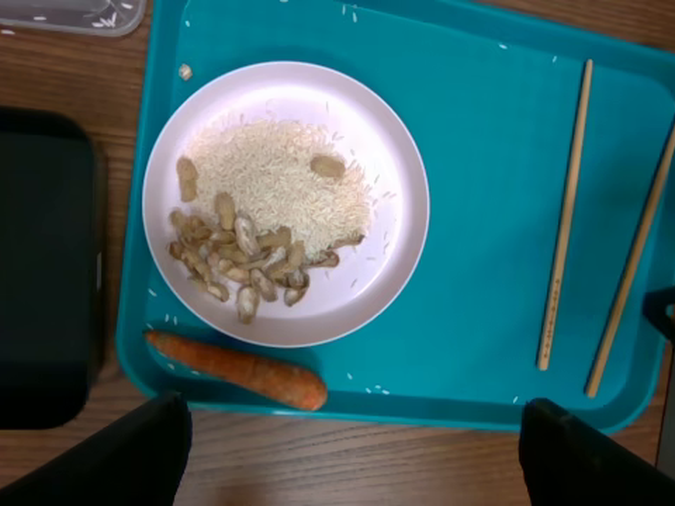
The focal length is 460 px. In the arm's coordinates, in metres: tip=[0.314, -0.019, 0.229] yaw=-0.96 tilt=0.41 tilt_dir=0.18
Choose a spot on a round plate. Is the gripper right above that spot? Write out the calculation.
Round plate: at (281, 90)
Where the gripper would land: (297, 275)
Error right in the image ≈ -0.011 m
Error up in the image ≈ 0.122 m
Image right, in the arm's axes = (cos(yaw), sin(yaw)) = (cos(-0.96), sin(-0.96)) = (0.574, -0.819)
Image up, in the arm's axes = (-sin(yaw), cos(yaw)) = (0.819, 0.574)
Move = error right × image right + error up × image up = -0.011 × (0.574, -0.819) + 0.122 × (0.819, 0.574) = (0.094, 0.079) m
Target = tip + move = (0.314, -0.019) + (0.094, 0.079) = (0.408, 0.060) m
Distance to move = √(0.094² + 0.079²) = 0.123 m
Lined up (within 0.02 m)? 0.123 ≥ 0.02, so no
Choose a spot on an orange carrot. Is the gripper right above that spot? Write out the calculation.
Orange carrot: at (279, 380)
Where the gripper would land: (297, 275)
Error right in the image ≈ -0.013 m
Error up in the image ≈ -0.068 m
Image right, in the arm's axes = (cos(yaw), sin(yaw)) = (cos(-0.96), sin(-0.96)) = (0.574, -0.819)
Image up, in the arm's axes = (-sin(yaw), cos(yaw)) = (0.819, 0.574)
Move = error right × image right + error up × image up = -0.013 × (0.574, -0.819) + (-0.068) × (0.819, 0.574) = (-0.063, -0.028) m
Target = tip + move = (0.314, -0.019) + (-0.063, -0.028) = (0.251, -0.047) m
Distance to move = √((-0.063)² + (-0.028)²) = 0.069 m
Lined up (within 0.02 m)? 0.069 ≥ 0.02, so no
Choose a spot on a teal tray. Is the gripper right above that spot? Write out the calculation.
Teal tray: at (470, 65)
Where the gripper would land: (297, 275)
Error right in the image ≈ 0.125 m
Error up in the image ≈ 0.151 m
Image right, in the arm's axes = (cos(yaw), sin(yaw)) = (cos(-0.96), sin(-0.96)) = (0.574, -0.819)
Image up, in the arm's axes = (-sin(yaw), cos(yaw)) = (0.819, 0.574)
Move = error right × image right + error up × image up = 0.125 × (0.574, -0.819) + 0.151 × (0.819, 0.574) = (0.195, -0.016) m
Target = tip + move = (0.314, -0.019) + (0.195, -0.016) = (0.509, -0.035) m
Distance to move = √(0.195² + (-0.016)²) = 0.196 m
Lined up (within 0.02 m)? 0.196 ≥ 0.02, so no
